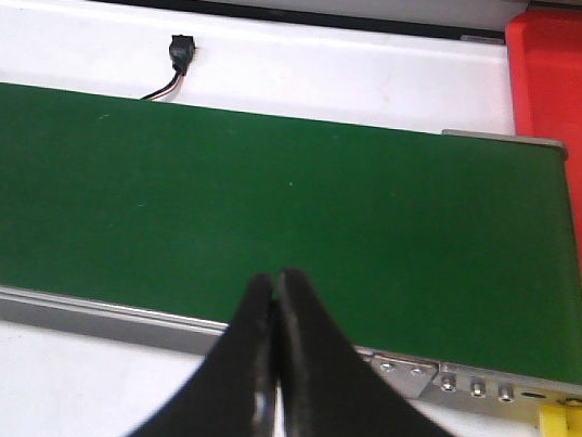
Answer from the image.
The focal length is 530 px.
### Align with the green belt near (x=254, y=202): left or right?
Left

### Moving forward 50 cm along where it's aimed, does the hand stay short of the red tray near (x=567, y=126)?
No

### Work out how far left or right the red tray near (x=567, y=126) is from the claw. Measure in cm. No need to be exact.
Right by 24 cm

### Compute the depth of the green belt near (x=254, y=202) in camera coordinates. Measure in cm. No need to be exact.
Approx. 33 cm

